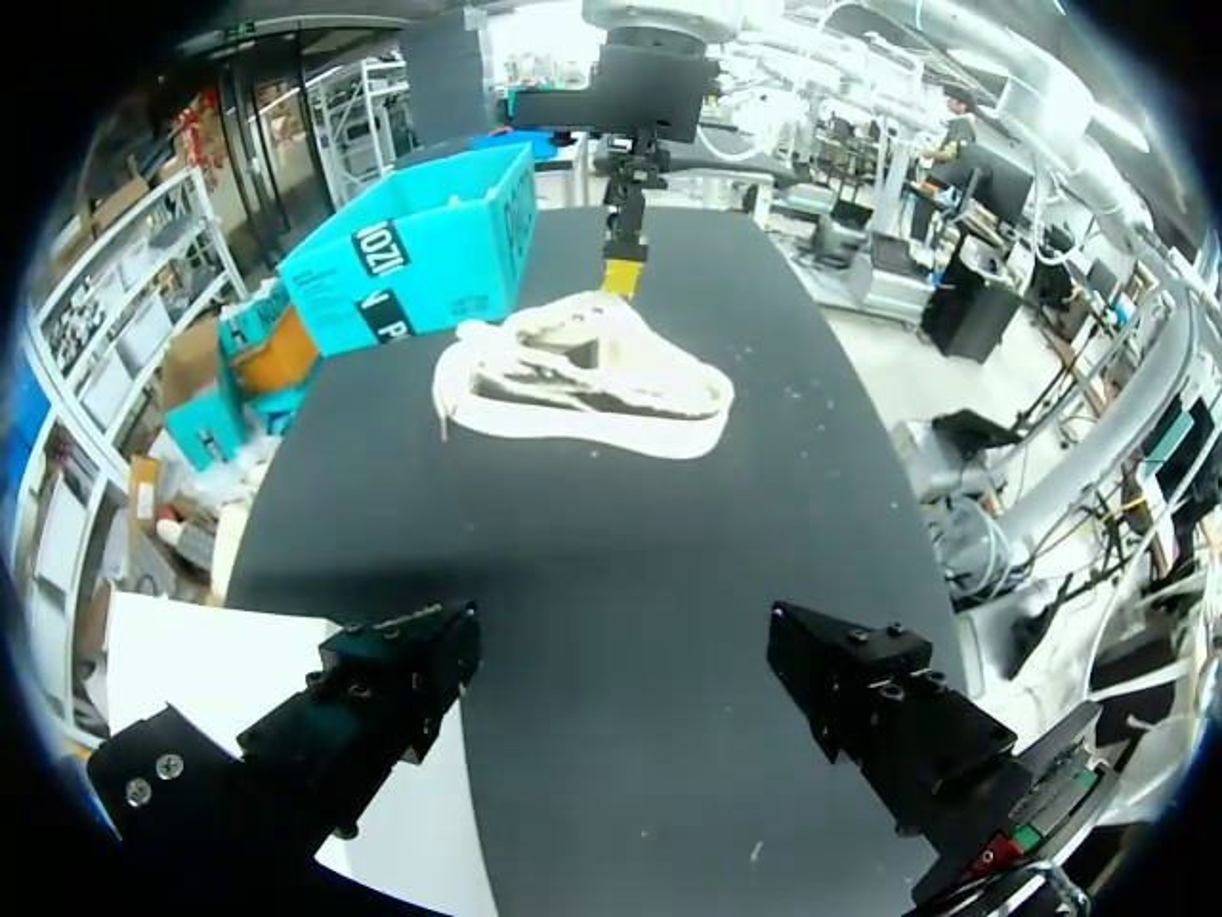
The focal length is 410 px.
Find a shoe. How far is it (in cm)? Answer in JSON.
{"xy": [604, 367], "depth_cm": 32.7}
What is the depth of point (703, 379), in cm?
32.8
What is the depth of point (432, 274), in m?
0.372
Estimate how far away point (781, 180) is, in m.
1.066
